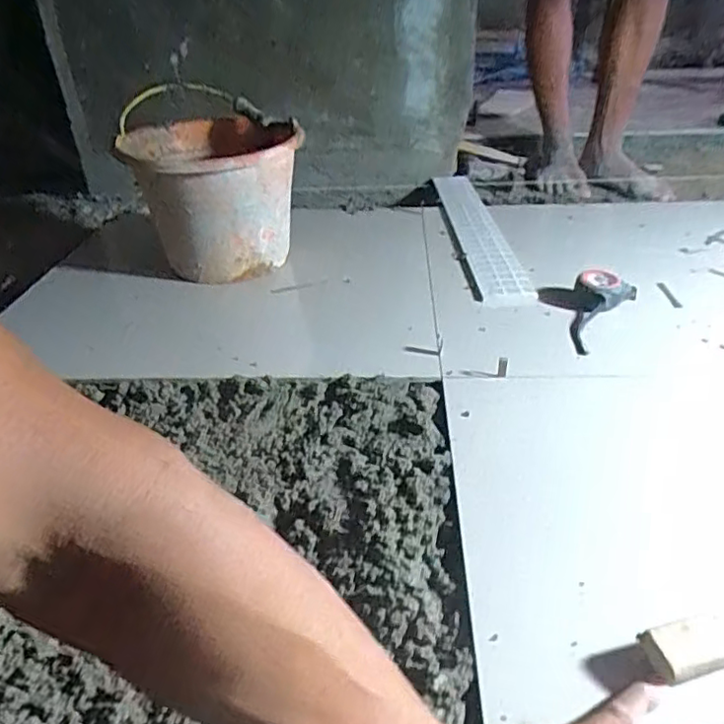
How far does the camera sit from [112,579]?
0.208 m

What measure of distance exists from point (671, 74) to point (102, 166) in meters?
1.521

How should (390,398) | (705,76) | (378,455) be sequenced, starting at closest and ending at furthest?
(378,455) < (390,398) < (705,76)

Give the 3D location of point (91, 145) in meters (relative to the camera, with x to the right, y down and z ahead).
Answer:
(-0.566, -0.453, 1.290)

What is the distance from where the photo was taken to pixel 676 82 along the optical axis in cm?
175.0

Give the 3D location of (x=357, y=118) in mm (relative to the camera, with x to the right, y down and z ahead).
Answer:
(-9, -483, 1225)

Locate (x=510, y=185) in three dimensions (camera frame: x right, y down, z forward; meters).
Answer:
(0.317, -0.376, 1.316)

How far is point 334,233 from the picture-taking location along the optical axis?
48.86 inches

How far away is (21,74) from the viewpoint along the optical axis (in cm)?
128.7

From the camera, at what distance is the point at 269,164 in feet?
2.664

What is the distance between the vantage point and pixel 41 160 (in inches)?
53.05

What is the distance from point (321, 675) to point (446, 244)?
842 millimetres

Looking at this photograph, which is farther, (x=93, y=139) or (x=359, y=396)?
(x=93, y=139)

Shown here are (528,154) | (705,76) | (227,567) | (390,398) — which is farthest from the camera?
(705,76)

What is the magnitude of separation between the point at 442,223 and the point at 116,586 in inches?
36.81

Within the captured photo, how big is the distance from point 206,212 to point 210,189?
0.112 feet

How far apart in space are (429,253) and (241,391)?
0.483 meters

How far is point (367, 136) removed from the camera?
1.236m

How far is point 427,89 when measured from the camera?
1.325 m

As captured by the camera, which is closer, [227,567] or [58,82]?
[227,567]

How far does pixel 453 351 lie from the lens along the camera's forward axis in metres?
0.937

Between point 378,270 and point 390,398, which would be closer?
point 390,398

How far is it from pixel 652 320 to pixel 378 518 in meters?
0.467
